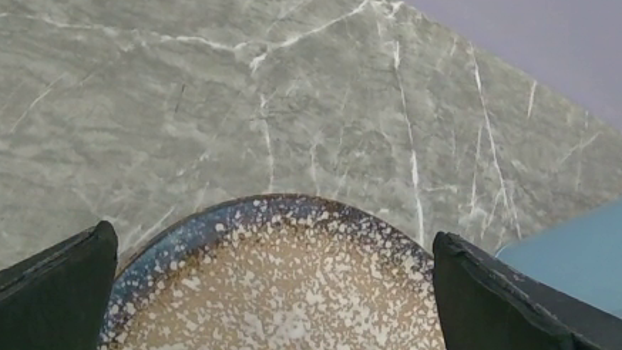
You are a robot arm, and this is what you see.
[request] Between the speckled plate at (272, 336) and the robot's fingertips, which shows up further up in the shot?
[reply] the robot's fingertips
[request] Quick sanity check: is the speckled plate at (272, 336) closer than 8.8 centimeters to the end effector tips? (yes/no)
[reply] no
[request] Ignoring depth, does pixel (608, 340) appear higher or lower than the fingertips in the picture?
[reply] lower
